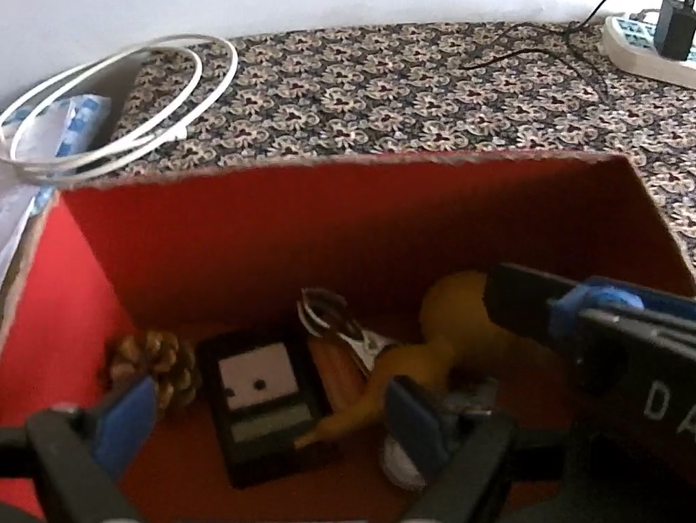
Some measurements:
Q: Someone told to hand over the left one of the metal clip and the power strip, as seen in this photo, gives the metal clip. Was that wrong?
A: no
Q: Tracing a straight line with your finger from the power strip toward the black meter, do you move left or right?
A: left
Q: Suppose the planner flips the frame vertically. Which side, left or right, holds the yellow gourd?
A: right
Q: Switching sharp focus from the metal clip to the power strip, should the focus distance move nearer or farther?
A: farther
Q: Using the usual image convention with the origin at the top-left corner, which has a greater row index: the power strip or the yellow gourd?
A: the yellow gourd
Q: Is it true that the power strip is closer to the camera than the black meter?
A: no
